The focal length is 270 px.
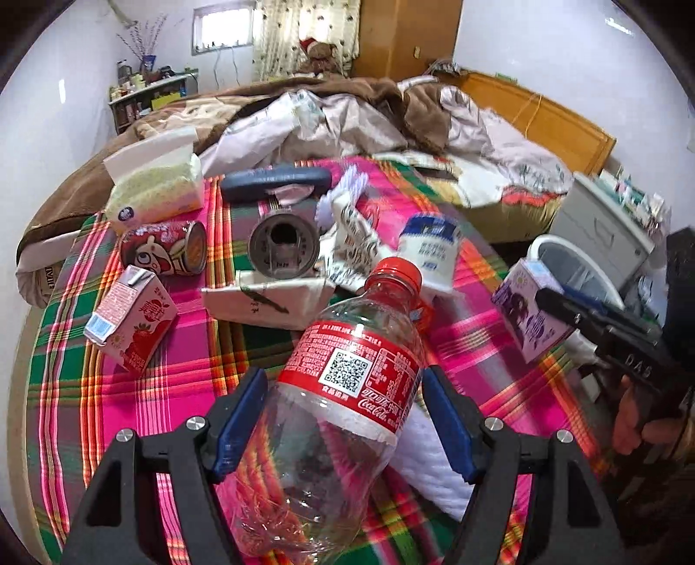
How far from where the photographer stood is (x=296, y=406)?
95 millimetres

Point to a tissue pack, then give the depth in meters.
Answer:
[157,187], 0.251 meters

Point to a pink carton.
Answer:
[135, 326]

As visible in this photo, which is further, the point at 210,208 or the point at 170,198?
the point at 210,208

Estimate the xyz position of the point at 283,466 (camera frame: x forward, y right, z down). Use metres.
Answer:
(0.082, -0.022, 0.060)

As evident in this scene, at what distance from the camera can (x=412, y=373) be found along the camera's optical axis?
0.357 ft

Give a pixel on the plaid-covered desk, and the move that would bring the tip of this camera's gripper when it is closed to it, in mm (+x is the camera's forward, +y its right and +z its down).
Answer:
[174, 370], offset (44, -131, 19)

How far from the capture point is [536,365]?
20.5 cm

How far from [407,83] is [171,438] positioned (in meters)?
1.735

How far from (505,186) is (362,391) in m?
0.950

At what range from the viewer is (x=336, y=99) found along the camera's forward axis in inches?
25.41

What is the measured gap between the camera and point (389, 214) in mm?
323

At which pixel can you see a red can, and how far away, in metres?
(165, 254), 0.198 metres

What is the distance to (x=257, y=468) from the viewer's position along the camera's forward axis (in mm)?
84

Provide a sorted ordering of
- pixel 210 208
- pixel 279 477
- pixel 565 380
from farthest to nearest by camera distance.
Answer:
pixel 210 208
pixel 565 380
pixel 279 477

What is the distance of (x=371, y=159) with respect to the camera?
426mm

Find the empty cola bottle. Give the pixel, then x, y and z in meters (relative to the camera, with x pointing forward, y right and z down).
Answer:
(348, 383), at (0.096, 0.002, 0.031)

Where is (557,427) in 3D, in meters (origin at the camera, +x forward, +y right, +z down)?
(0.164, 0.195, 0.115)

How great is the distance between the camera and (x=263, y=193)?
12.28 inches

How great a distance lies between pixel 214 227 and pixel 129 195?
0.136 meters

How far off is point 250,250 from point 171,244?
0.317 feet

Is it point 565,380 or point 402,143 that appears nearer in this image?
point 565,380
